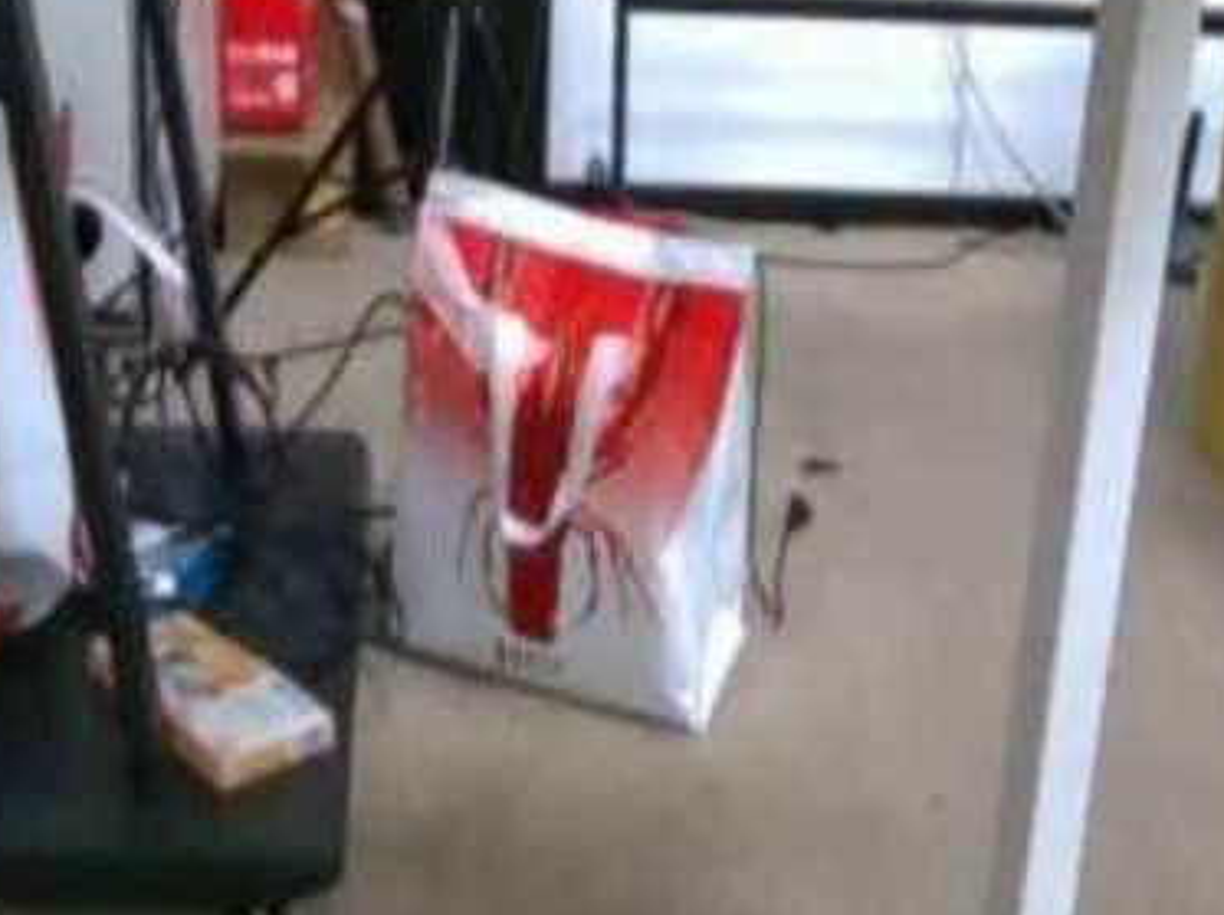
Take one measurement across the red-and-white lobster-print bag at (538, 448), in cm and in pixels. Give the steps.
Actual size ≈ 28.8 cm
Edges: (405, 440), (749, 463)
Size in the image = √((749 − 405)² + (463 − 440)²) = 345 px
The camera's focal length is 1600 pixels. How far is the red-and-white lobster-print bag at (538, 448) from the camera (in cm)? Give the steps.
Distance = focal length × actual size / size in the image = 1600 × 28.8 / 345 = 133.6 cm
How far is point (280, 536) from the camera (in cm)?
138.3
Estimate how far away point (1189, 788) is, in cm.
126.2
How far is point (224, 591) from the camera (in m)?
1.286
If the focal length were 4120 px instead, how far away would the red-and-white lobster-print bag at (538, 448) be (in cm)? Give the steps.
Distance = focal length × actual size / size in the image = 4120 × 28.8 / 345 = 343.9 cm
